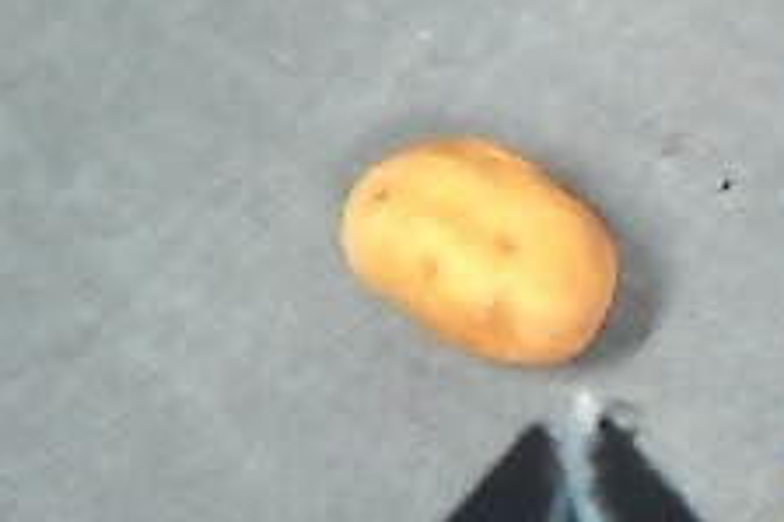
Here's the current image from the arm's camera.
Q: Would the potato located at (x=460, y=229) go between two walls 0.1 m apart? (Y/N)
A: Y
Q: real length of the potato located at (x=460, y=229)?
A: about 0.089 m
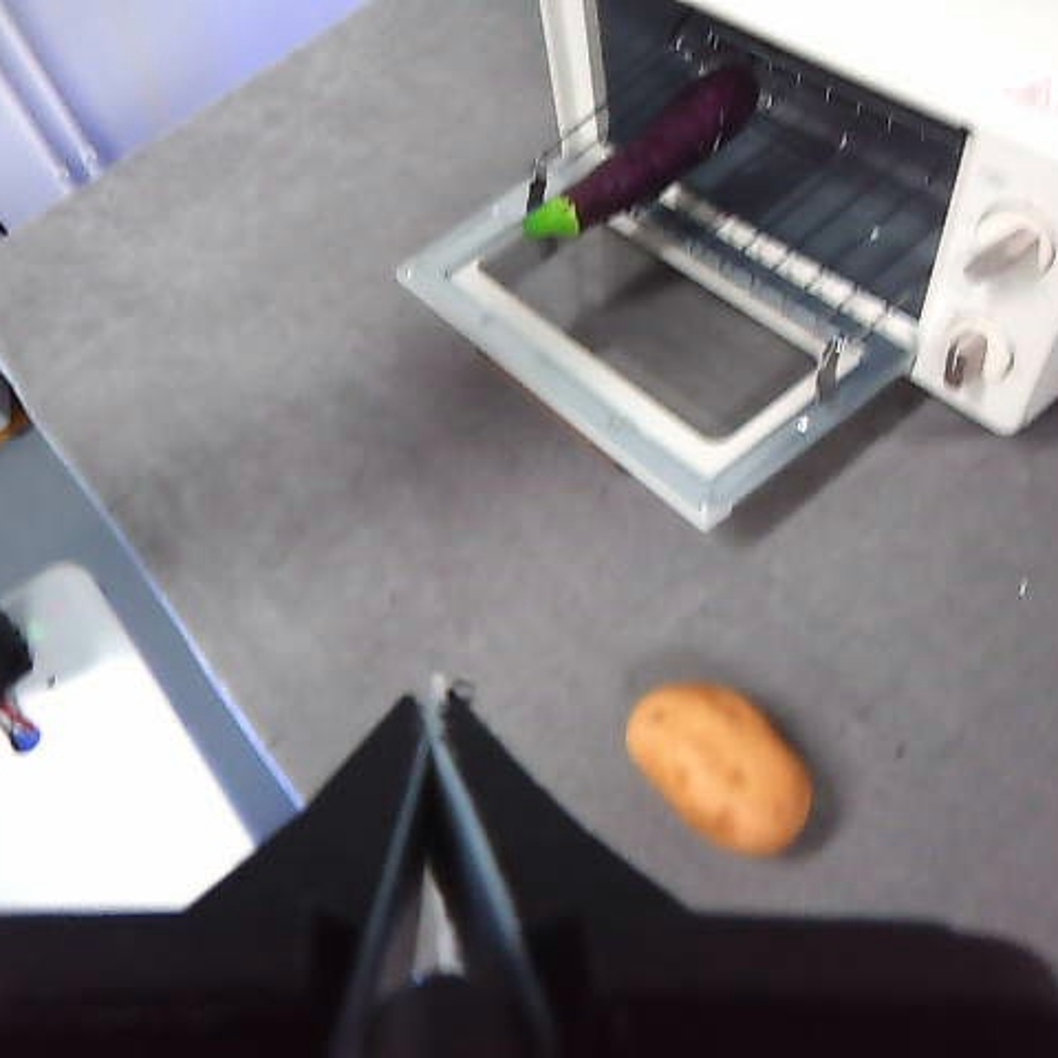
Q: Would the eggplant go between two walls 0.02 m apart? (Y/N)
A: N
Q: real length of the eggplant?
A: about 0.156 m
